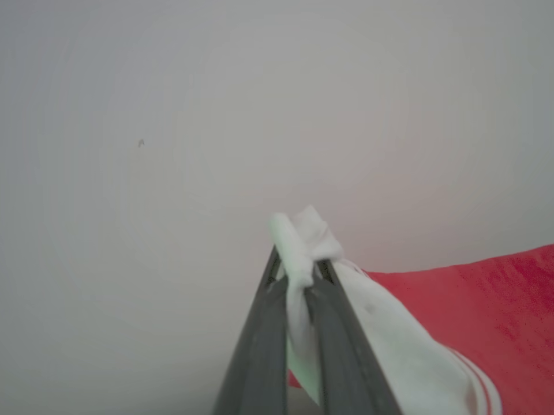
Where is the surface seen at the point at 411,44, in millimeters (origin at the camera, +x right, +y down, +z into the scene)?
(144, -176, 287)

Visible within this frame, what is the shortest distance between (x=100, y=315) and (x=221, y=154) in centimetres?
23.6

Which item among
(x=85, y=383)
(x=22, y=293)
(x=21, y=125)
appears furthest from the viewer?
(x=85, y=383)

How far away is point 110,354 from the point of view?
365mm

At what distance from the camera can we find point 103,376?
1.229ft

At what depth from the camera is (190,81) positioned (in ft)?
0.939

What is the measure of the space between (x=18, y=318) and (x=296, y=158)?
0.357 m

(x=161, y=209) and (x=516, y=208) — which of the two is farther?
(x=516, y=208)

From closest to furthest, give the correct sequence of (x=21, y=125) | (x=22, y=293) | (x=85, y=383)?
(x=21, y=125)
(x=22, y=293)
(x=85, y=383)

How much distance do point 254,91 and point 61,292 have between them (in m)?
0.303

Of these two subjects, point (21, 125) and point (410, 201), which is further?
point (410, 201)

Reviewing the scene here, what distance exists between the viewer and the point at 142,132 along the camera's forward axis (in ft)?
0.957

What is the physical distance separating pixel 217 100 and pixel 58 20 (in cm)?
15.3

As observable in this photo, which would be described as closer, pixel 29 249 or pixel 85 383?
pixel 29 249

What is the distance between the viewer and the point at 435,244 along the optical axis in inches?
14.27

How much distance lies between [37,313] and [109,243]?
12.0cm

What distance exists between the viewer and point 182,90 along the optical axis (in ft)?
0.942

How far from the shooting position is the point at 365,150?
11.98 inches

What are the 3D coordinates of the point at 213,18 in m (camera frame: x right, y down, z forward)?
(-0.062, -0.184, 0.273)

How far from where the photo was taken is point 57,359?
0.355m

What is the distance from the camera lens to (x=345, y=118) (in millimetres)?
292

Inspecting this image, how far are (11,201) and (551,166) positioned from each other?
641 mm

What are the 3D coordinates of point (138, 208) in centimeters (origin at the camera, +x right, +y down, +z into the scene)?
(-14.6, 0.1, 31.1)
